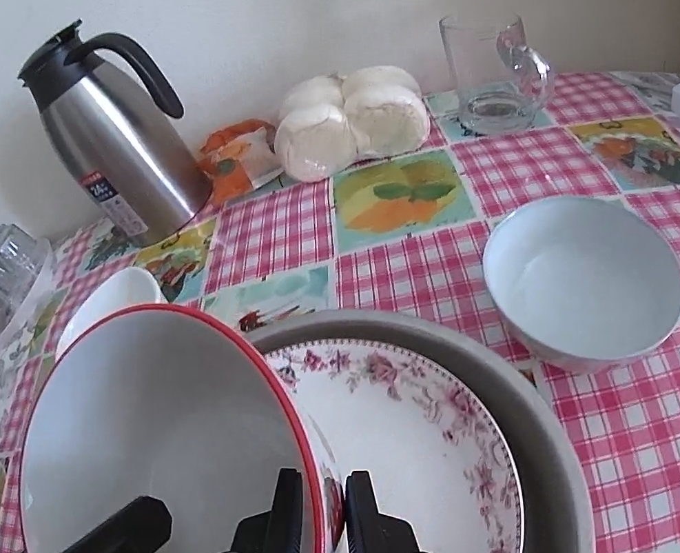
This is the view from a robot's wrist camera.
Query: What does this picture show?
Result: A gripper holds a red-rimmed white bowl over a grey basin with a flowery plate in it, on a table with a colourful checked cloth, a steel jug, a glass mug and other bowls.
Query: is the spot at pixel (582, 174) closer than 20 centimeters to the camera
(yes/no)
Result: no
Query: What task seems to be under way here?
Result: Moving dishes into or out of a basin
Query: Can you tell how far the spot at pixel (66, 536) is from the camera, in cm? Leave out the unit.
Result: 10.7
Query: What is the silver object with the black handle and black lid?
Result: It is a stainless steel thermal jug.
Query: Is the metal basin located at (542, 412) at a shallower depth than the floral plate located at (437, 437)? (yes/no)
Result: yes
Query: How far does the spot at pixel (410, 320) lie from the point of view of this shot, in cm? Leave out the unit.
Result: 20.4
